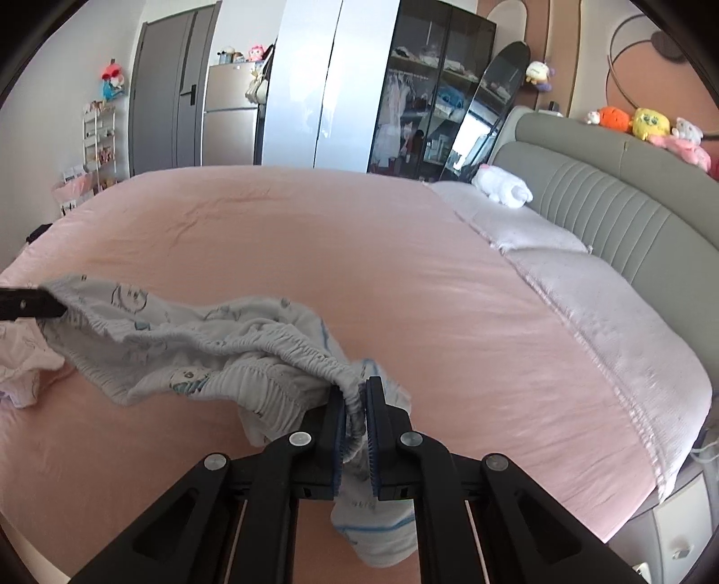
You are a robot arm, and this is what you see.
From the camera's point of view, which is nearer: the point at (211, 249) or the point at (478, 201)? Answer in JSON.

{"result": "point at (211, 249)"}

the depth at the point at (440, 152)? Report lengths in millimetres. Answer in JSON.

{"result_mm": 1782}

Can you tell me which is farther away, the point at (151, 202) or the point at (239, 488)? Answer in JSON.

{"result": "point at (151, 202)"}

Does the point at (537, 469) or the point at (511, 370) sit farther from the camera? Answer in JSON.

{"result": "point at (511, 370)"}

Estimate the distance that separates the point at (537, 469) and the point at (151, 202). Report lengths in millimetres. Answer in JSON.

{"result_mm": 1024}

